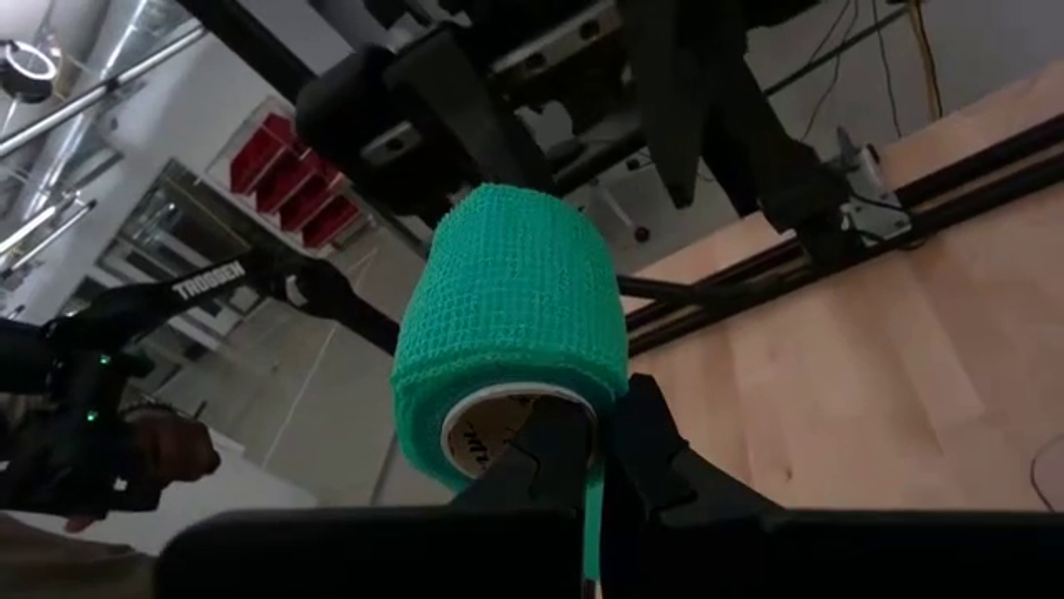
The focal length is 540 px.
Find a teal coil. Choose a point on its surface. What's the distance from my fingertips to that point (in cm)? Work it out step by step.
Where the fingertips would meet: at (588, 393), depth ≈ 10.9 cm
Teal coil: at (516, 316), depth ≈ 9.7 cm
Forward = object depth - fingertip depth = 9.7 - 10.9 = -1.2 cm
Right of the fingertips ≈ -1.4 cm
Down from the fingertips ≈ -1.6 cm
Straight-line distance = √(forward² + right² + down²) = √((-1.2)² + (-1.4)² + (-1.6)²) = 2.4 cm
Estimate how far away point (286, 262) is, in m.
0.732
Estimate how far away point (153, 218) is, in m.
4.905
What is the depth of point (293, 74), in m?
0.568
